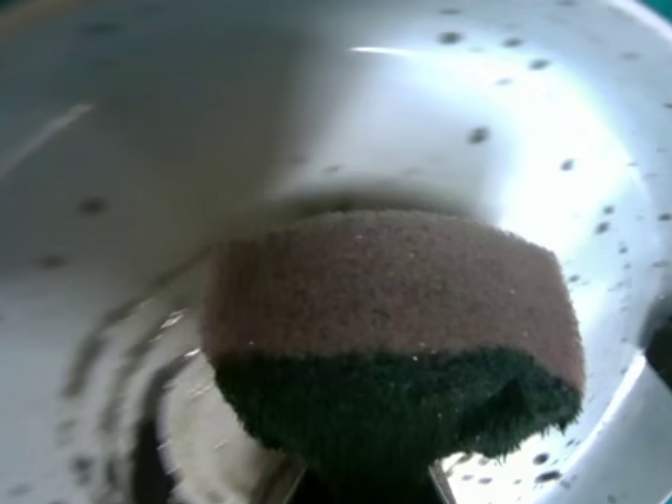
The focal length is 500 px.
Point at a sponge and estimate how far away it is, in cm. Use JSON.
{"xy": [390, 337], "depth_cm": 6.4}
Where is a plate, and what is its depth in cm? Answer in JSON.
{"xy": [105, 132], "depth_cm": 7.2}
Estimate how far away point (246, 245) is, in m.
0.075
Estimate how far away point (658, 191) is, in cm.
10.1
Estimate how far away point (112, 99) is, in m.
0.070
